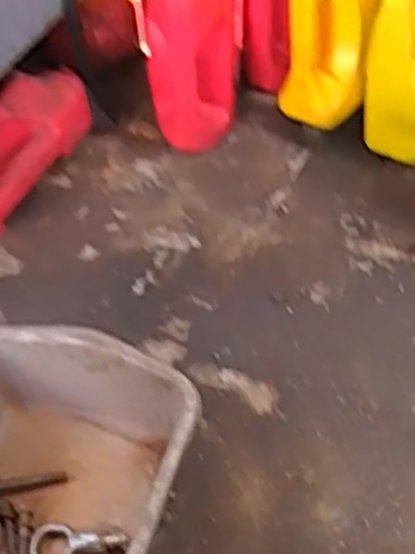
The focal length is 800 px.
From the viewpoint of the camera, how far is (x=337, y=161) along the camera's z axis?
1.141 metres

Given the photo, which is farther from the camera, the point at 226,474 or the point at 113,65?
the point at 113,65

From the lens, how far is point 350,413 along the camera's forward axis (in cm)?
88.7

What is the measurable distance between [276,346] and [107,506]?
279mm

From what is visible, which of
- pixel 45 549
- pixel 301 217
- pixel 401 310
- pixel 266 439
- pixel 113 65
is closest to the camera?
pixel 45 549

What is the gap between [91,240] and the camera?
107.3 cm

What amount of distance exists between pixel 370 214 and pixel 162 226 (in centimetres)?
27.8

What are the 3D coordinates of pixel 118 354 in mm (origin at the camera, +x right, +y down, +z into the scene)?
(-88, 77, 802)

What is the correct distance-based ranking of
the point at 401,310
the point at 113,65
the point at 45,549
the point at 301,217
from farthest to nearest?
the point at 113,65 → the point at 301,217 → the point at 401,310 → the point at 45,549

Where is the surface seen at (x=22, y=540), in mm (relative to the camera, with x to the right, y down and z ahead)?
(-188, 265, 796)

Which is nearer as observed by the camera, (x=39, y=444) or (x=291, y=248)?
(x=39, y=444)

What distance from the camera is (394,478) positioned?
830 millimetres

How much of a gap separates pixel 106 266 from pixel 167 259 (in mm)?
78

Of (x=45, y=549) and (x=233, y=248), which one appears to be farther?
(x=233, y=248)

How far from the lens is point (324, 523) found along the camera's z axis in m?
0.801

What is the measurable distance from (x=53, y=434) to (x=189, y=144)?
484 mm

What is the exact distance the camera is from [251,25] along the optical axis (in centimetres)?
115.8

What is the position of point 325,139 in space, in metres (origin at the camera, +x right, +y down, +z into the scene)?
(0.167, -0.191, 1.156)

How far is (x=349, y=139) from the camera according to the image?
115.1 cm

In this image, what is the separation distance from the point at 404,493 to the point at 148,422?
28.3 cm

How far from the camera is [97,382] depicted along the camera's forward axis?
828 millimetres

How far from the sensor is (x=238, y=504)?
0.823 meters

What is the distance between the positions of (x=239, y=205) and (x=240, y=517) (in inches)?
17.31
